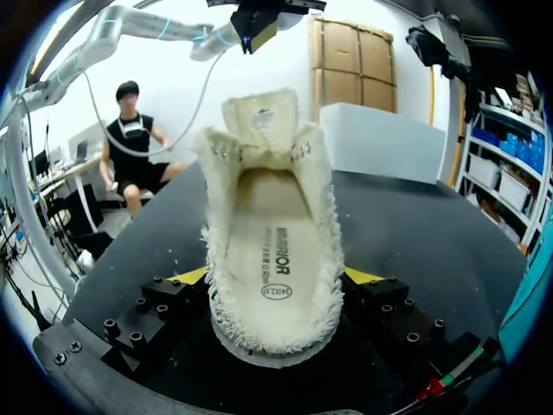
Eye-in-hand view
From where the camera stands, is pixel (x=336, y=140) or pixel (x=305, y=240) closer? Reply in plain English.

That's pixel (x=305, y=240).

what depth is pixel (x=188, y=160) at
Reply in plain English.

It's roughly 1.600 m from the lens.

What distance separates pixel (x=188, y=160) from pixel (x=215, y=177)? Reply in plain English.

Best guess: 1.750 m.

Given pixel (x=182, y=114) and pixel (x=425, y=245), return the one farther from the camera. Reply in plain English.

Pixel (x=182, y=114), it's more distant.

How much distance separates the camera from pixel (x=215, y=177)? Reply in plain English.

Roughly 0.106 m.

